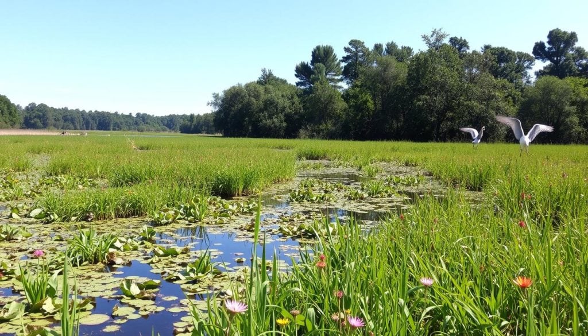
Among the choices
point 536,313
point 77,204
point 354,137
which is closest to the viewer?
point 536,313

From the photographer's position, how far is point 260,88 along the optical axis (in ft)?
197

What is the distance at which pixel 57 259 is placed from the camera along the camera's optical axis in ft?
12.7

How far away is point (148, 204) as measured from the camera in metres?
6.30

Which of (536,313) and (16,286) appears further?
(16,286)

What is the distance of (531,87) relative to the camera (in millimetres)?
38969

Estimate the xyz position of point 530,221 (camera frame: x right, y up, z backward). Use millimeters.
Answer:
(1776, -406, -2934)

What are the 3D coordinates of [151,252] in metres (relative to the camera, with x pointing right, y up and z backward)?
(-1.64, -0.97, -4.48)

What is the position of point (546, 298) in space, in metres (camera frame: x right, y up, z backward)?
(1.19, -0.62, -1.84)

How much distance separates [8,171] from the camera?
11.6 meters

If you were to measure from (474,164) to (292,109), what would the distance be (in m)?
47.1

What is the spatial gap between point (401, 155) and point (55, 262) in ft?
47.3

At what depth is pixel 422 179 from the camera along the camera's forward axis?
10227mm

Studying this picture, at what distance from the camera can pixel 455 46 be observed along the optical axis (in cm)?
5084

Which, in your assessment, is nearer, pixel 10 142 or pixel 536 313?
pixel 536 313

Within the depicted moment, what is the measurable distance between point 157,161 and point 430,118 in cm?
3054

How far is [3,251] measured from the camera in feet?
14.3

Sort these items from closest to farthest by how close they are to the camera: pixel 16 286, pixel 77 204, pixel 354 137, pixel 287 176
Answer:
1. pixel 16 286
2. pixel 77 204
3. pixel 287 176
4. pixel 354 137

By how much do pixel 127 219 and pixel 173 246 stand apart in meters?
1.79

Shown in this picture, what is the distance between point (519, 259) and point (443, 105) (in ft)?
118

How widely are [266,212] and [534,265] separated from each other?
5.02 metres

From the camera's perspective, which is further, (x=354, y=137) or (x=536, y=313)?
(x=354, y=137)

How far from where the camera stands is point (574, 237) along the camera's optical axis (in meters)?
2.66
